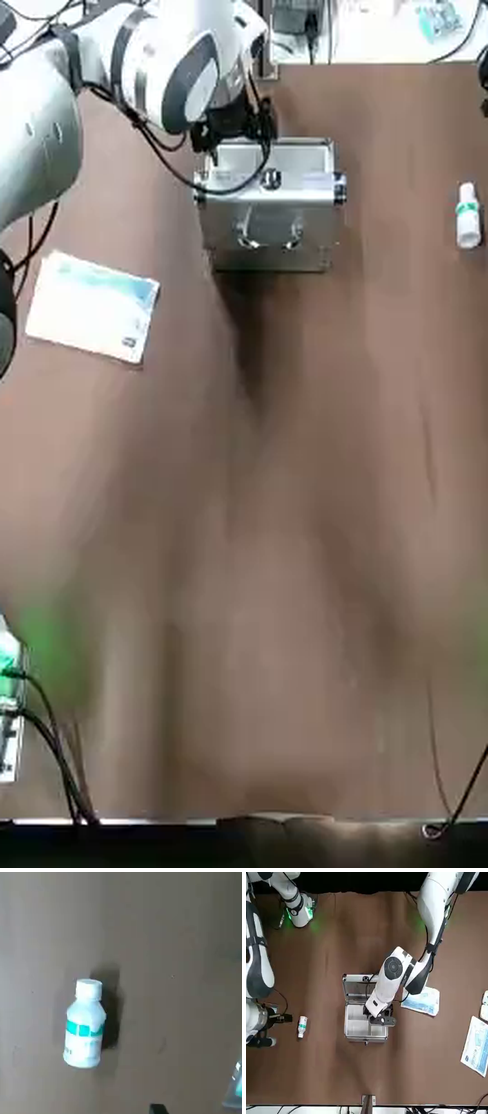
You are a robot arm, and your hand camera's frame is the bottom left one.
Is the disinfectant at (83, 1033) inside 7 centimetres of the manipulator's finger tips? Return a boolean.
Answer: false
